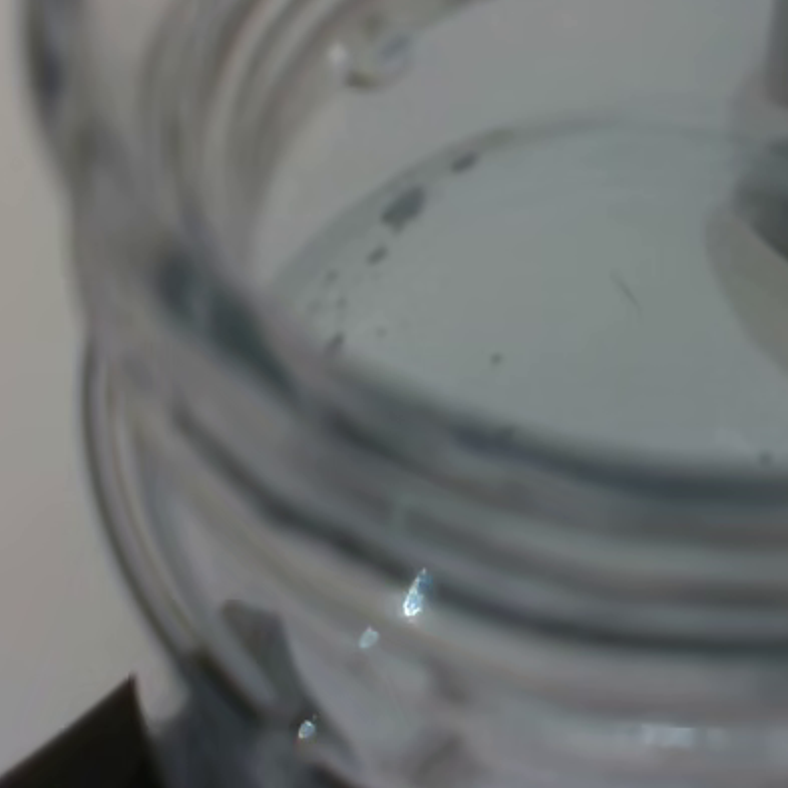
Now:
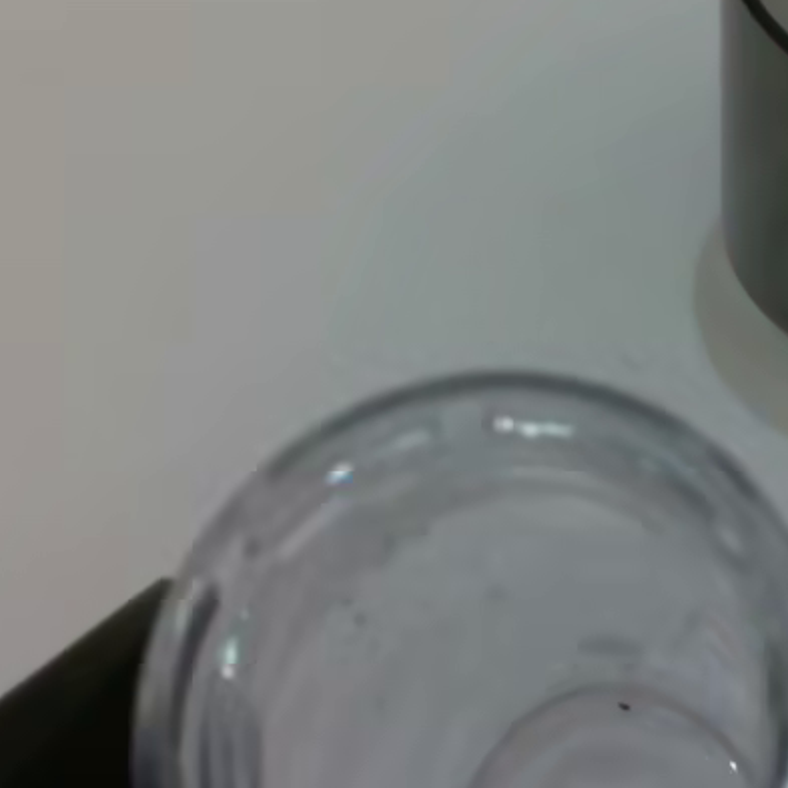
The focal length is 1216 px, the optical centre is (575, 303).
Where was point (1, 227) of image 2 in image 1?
out of view
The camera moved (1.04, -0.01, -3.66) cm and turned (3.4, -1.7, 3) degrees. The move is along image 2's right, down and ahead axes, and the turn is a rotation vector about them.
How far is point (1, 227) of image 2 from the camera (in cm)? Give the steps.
Match in image 1: out of view, so can't triangulate
Estimated depth ~ 21.9 cm
